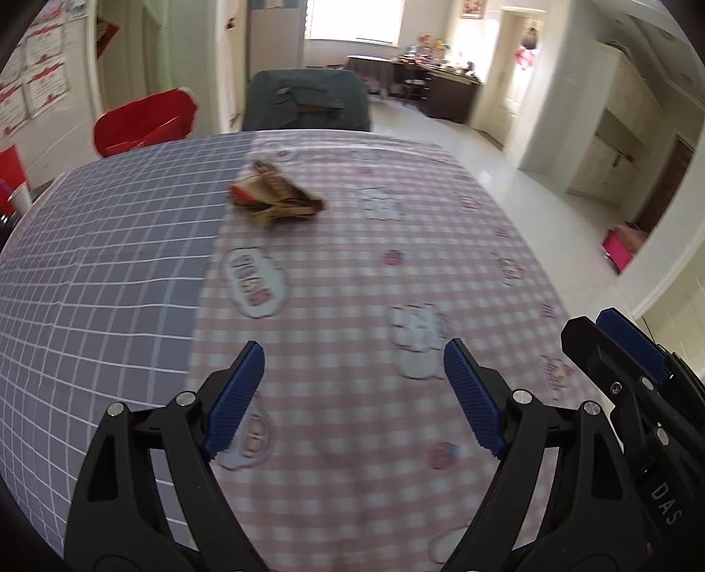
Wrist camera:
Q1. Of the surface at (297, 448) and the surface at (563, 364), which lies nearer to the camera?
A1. The surface at (297, 448)

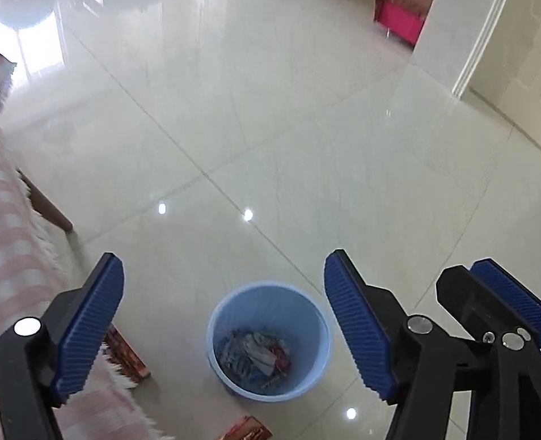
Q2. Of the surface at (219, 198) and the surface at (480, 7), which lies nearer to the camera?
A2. The surface at (219, 198)

